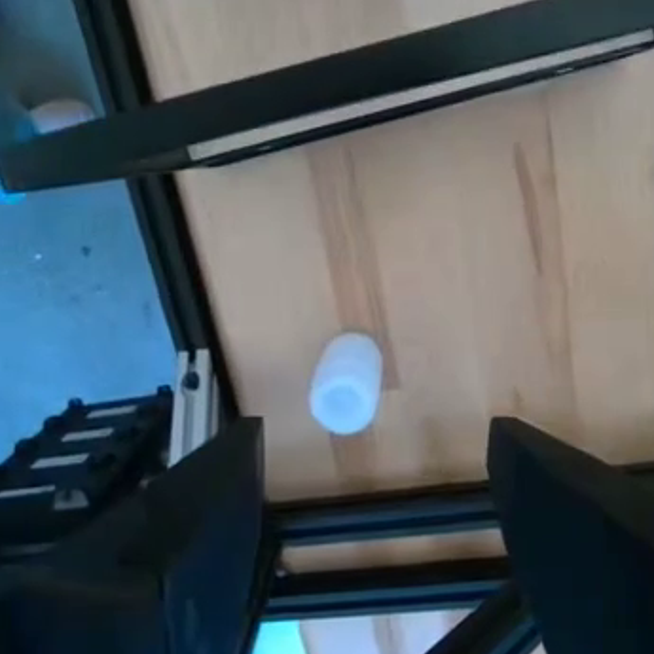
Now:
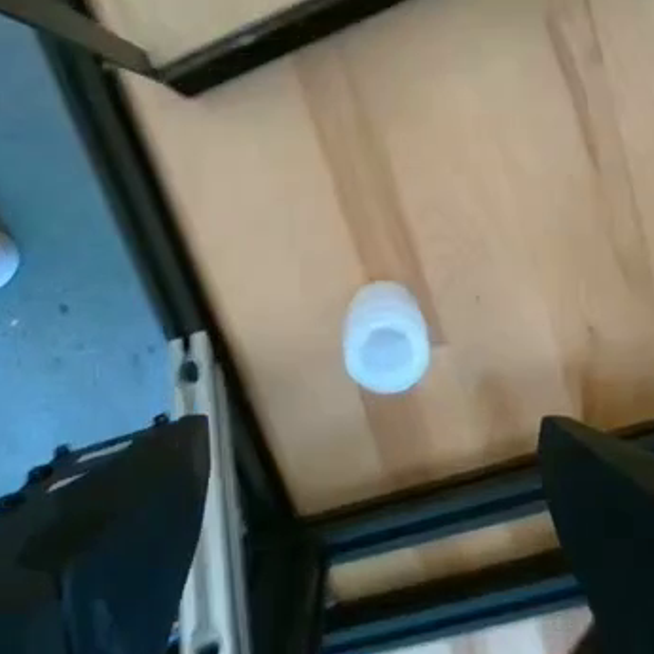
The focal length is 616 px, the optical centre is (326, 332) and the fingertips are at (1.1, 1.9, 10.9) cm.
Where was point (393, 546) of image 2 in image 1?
[339, 539]
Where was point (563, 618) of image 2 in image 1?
[464, 612]
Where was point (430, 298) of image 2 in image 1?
[390, 350]
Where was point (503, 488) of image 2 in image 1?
[430, 507]
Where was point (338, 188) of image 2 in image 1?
[329, 253]
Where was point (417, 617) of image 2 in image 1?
[351, 595]
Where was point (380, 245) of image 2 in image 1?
[356, 302]
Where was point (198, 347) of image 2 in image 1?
[201, 361]
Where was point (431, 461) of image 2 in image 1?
[376, 475]
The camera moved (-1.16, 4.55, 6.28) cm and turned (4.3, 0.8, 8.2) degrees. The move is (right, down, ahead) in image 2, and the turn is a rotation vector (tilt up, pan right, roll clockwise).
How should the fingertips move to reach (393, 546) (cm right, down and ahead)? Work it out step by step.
Match in image 1: (339, 539)
Lens distortion: small
Corrected for the turn = (339, 539) rotated by (-4.3, -0.8, -8.2) degrees = (364, 588)
Parallax in y = 588 - 546 = 42 px
Pixels from centre = 588 - 332 = 256 px
Depth = (focal length * move down - pixels from centre * move ahead) / parallax = (616 * 4.55 - 256 * 6.28) / 42 = (2802.8 - 1607.68) / 42 = 1195.12 / 42 = 28.5 cm
Right of the camera = (x - centre x) * depth / focal length = (393 - 326) * 28.5 / 616 = 3.1 cm
Down from the camera = (y - centre y) * depth / focal length = (546 - 332) * 28.5 / 616 = 9.9 cm
Offset = (right, down, depth) - fingertips = (3.1, 9.9, 28.5) - (1.1, 1.9, 10.9) = (2.0, 8.0, 17.6) cm
Would closing now pinch that exact spot? no
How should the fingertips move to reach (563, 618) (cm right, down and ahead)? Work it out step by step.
Match in image 1: (464, 612)
Lens distortion: small
Corrected for the turn = (464, 612) rotated by (-4.3, -0.8, -8.2) degrees = (503, 645)
Parallax in x = 503 - 563 = -60 px
Pixels from centre = 503 - 326 = 177 px
Depth = (focal length * move right - pixels from centre * move ahead) / parallax = (616 * (-1.16) - 177 * 6.28) / (-60) = (-714.56 - 1111.56) / (-60) = -1826.12 / (-60) = 30.4 cm
Right of the camera ~ 11.8 cm
Down from the camera ~ 14.3 cm
Offset = (right, down, depth) - fingertips = (11.8, 14.3, 30.4) - (1.1, 1.9, 10.9) = (10.7, 12.4, 19.5) cm
Would closing now pinch that exact spot? no
